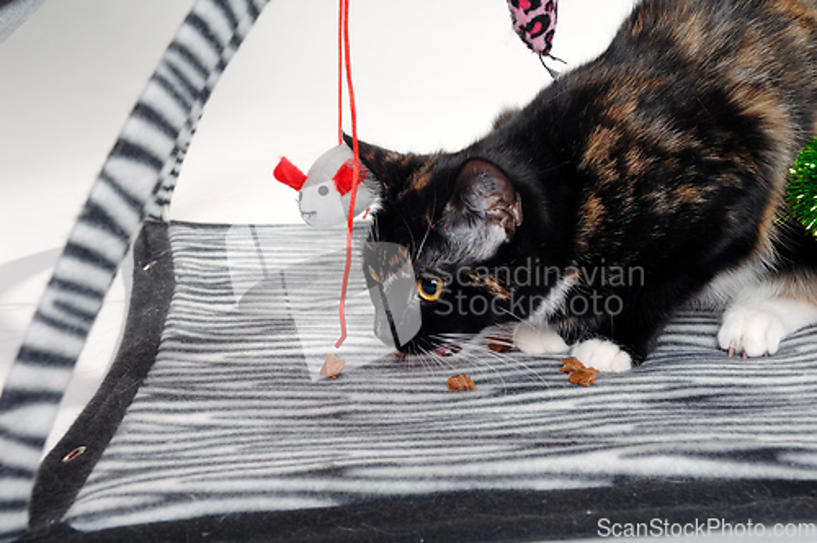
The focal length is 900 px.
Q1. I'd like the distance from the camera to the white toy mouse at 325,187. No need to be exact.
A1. Roughly 16 in.

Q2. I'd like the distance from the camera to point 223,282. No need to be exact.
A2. Roughly 20 in.

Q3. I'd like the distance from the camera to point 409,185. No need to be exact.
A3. Roughly 16 in.

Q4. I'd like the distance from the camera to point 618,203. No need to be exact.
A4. Roughly 15 in.

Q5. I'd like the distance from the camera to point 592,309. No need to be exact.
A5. Roughly 16 in.

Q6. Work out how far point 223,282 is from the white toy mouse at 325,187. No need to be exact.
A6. Estimated: 5 in.

